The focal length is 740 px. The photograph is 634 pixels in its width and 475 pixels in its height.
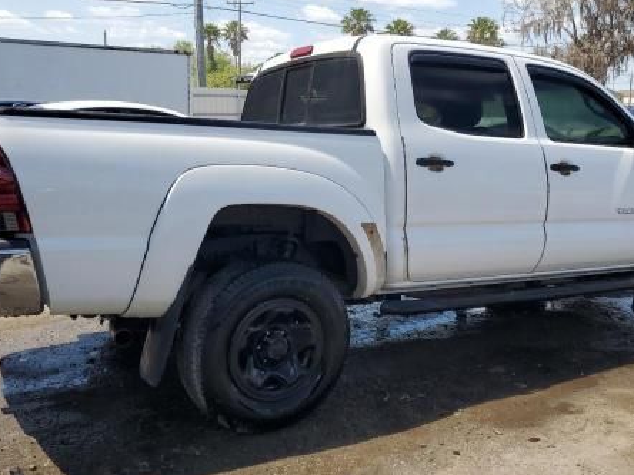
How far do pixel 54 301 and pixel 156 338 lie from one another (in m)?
0.55

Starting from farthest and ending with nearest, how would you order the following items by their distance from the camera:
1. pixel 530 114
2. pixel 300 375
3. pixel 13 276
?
pixel 530 114 > pixel 300 375 > pixel 13 276

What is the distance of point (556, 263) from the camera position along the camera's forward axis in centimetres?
475

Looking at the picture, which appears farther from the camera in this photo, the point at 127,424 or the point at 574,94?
the point at 574,94

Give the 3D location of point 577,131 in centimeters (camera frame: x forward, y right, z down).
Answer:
(492, 174, -70)

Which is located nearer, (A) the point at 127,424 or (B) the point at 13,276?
(B) the point at 13,276

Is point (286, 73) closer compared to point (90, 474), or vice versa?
point (90, 474)

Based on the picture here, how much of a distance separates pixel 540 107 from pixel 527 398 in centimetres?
183

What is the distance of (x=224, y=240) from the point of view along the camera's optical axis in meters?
3.80

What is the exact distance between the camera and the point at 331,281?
408cm

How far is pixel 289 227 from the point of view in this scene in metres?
3.94

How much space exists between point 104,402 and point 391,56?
8.22 feet

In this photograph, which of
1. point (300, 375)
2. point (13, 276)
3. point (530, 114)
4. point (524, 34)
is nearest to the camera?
point (13, 276)

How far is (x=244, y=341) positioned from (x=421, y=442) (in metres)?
1.03

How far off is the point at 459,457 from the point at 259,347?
1.12m

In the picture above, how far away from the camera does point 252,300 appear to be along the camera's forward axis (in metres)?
3.59

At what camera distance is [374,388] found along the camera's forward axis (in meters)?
4.46

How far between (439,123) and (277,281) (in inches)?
53.6

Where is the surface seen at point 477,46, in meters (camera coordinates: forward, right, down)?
(4.61, 0.99, -1.18)

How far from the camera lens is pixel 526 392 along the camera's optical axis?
4.40 m

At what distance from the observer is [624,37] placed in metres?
37.5

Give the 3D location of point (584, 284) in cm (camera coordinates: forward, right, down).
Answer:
(495, 181, 32)

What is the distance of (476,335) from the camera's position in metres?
5.63
